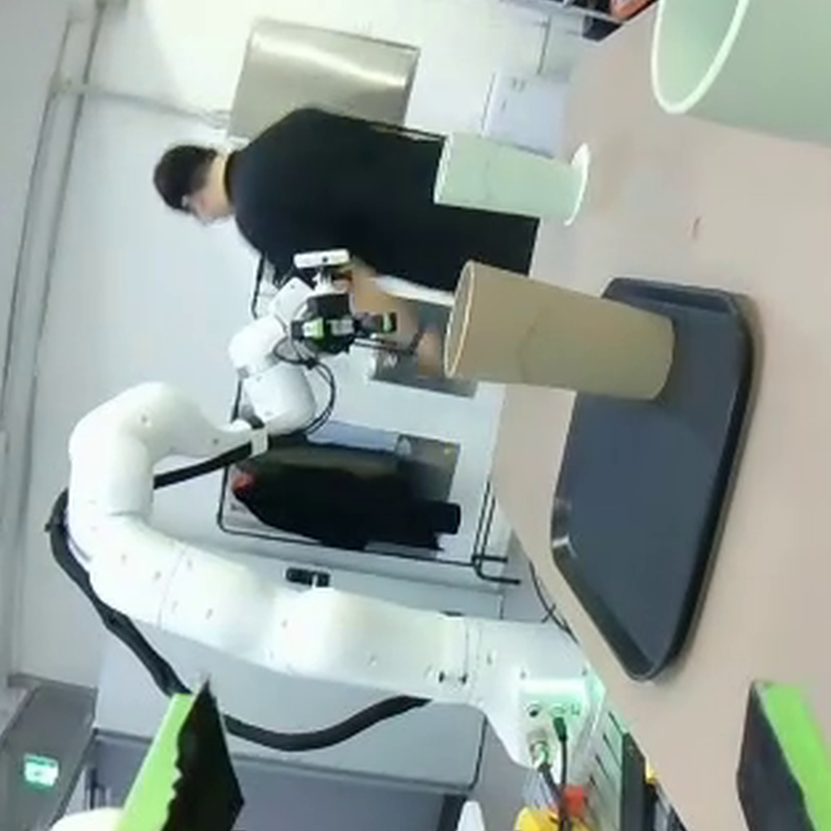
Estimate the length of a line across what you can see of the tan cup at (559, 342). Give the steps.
Physical span: about 6.6 cm
Edge pixels: (550, 383), (571, 293)
Span in pixels = sqrt((571 - 550)^2 + (383 - 293)^2) = 92 px
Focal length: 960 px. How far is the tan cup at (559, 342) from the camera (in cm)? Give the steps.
Depth = focal length * physical span / span in pixels = 960 * 6.6 / 92 = 68.9 cm
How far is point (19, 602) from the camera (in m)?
4.446
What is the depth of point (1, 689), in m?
4.412
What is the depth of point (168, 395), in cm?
126.2
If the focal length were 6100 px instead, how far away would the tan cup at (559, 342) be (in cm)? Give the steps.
Depth = focal length * physical span / span in pixels = 6100 * 6.6 / 92 = 437.6 cm
